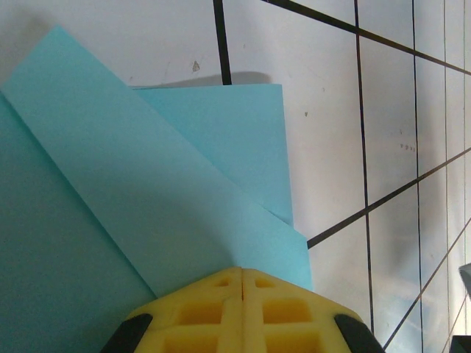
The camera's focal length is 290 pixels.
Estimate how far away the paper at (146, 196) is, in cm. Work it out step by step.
Actual size ≈ 3.1 cm
Endpoints: (112, 238), (191, 145)
Size in the image = √((191 − 112)² + (238 − 145)²) = 122 px
Distance = focal length × actual size / size in the image = 290 × 3.1 / 122 = 7.4 cm
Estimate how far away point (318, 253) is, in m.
0.134
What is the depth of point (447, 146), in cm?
30.5
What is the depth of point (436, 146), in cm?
27.4
